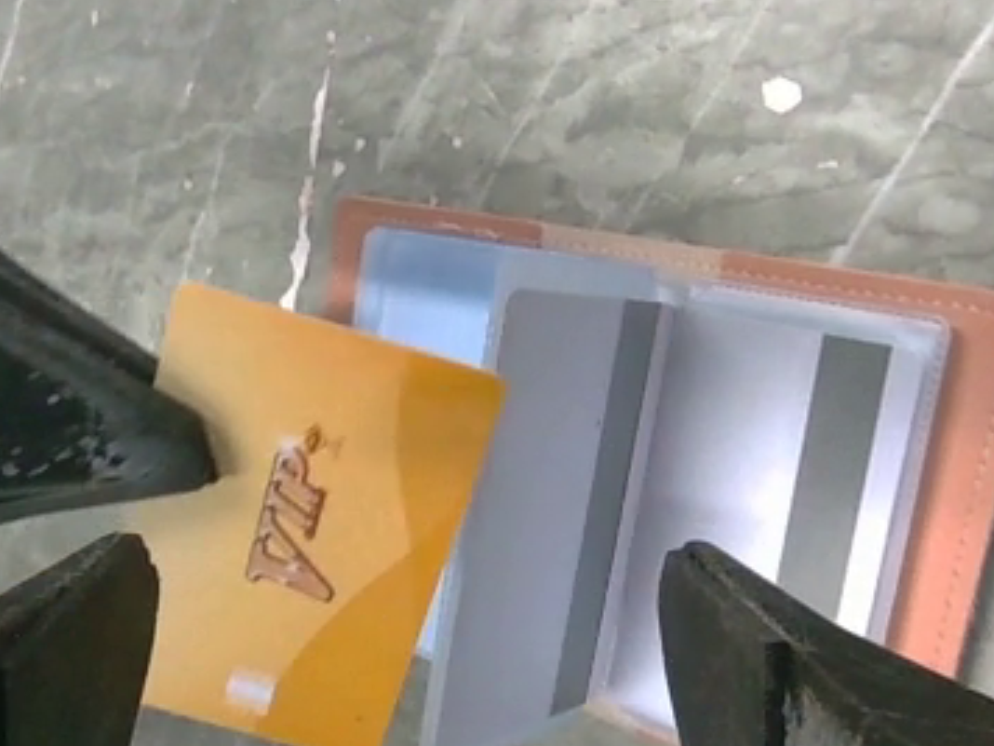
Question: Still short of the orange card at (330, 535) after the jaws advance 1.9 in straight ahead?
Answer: no

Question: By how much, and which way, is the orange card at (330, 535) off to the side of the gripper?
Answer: 0.017 m left

